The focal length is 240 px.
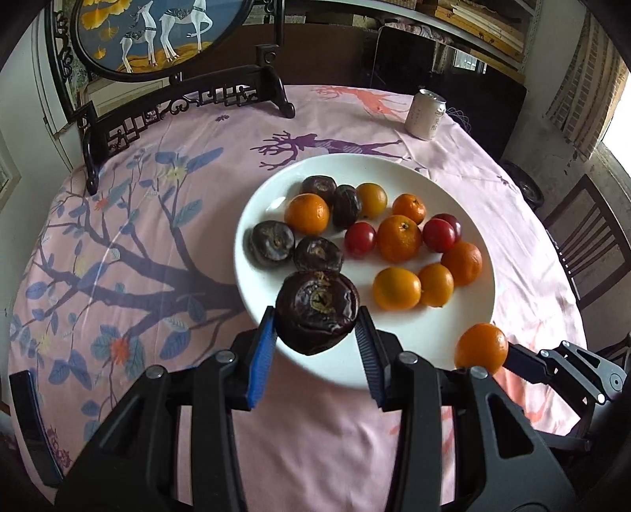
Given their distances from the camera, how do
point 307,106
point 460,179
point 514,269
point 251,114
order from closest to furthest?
point 514,269
point 460,179
point 251,114
point 307,106

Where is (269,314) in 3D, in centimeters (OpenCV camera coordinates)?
(-2.2, 3.0, 11.1)

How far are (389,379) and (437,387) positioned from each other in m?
0.017

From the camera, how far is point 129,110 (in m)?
0.263

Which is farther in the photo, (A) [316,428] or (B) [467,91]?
(B) [467,91]

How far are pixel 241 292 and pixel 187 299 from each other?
0.070 metres

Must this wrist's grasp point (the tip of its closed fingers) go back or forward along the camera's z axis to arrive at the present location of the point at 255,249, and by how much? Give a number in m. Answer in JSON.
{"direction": "forward", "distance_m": 0.062}

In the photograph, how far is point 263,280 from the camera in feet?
0.629

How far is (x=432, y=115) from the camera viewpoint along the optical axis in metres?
0.352

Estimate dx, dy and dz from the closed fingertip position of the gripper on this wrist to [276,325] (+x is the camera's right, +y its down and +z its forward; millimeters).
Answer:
(-19, 2, -19)

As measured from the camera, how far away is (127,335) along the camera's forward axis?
0.165 m

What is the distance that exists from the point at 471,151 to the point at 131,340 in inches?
24.11

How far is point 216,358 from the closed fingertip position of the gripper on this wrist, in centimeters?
6.5

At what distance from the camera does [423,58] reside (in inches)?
67.68

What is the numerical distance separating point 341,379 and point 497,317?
0.199 metres

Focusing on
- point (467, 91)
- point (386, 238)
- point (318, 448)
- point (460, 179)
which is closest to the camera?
point (318, 448)

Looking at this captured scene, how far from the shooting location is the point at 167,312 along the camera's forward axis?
7.27 inches

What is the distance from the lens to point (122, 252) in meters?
0.212

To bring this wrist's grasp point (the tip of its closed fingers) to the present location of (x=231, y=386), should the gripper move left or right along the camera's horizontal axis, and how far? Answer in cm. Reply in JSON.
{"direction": "left", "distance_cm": 2.7}

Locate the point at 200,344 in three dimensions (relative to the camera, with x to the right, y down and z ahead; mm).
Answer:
(-95, 78, 175)

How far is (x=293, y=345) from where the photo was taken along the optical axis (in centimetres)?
11.0

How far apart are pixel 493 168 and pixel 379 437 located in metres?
0.485

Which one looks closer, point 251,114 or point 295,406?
point 295,406

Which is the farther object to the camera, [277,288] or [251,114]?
[251,114]

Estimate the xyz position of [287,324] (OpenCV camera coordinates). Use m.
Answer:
(-0.013, 0.034, 0.107)

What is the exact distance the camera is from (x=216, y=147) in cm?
31.7

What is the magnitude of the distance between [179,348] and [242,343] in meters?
0.124
